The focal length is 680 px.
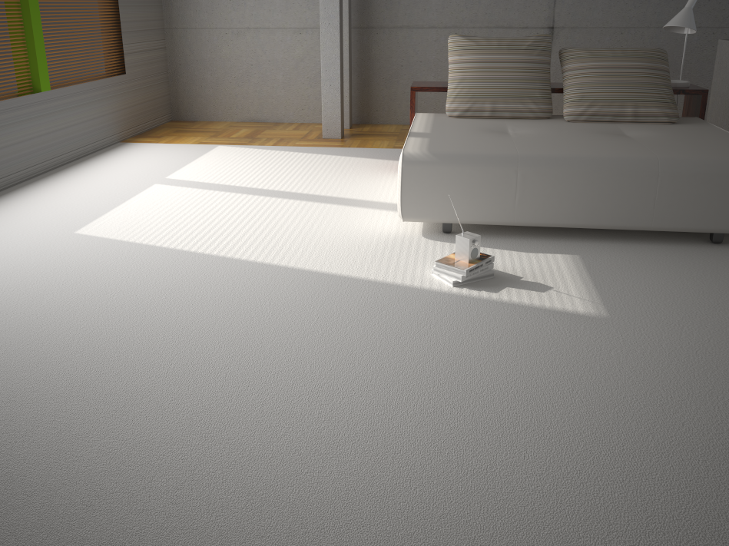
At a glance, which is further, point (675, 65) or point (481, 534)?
point (675, 65)

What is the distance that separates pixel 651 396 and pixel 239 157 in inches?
180

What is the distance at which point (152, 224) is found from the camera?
4.35m

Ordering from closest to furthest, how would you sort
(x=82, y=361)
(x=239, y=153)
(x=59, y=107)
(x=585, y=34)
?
(x=82, y=361) < (x=59, y=107) < (x=239, y=153) < (x=585, y=34)

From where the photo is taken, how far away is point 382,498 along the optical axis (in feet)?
6.57

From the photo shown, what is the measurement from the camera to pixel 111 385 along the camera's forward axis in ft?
8.40

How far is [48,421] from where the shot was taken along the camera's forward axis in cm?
235

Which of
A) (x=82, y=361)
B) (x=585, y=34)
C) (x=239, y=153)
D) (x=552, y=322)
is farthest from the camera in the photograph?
(x=585, y=34)

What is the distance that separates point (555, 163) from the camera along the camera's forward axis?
385 centimetres

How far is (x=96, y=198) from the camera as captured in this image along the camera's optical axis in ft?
16.1

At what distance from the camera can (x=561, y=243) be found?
399 centimetres

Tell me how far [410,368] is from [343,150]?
4107 millimetres

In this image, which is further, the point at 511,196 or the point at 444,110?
the point at 444,110

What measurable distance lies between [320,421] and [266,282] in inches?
49.5

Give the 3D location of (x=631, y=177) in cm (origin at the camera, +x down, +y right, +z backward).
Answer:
(-54, 150, -382)

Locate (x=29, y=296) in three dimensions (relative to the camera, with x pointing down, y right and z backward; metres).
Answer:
(0.11, -1.63, -3.31)

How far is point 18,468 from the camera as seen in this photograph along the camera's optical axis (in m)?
2.12

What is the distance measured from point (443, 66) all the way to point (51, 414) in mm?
6181

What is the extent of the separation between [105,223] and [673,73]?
6.08 meters

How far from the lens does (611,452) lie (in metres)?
2.20

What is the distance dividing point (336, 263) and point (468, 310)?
876 mm

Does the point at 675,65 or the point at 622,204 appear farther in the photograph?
the point at 675,65

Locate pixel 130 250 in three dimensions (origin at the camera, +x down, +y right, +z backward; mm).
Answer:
(-129, -1351, -3900)
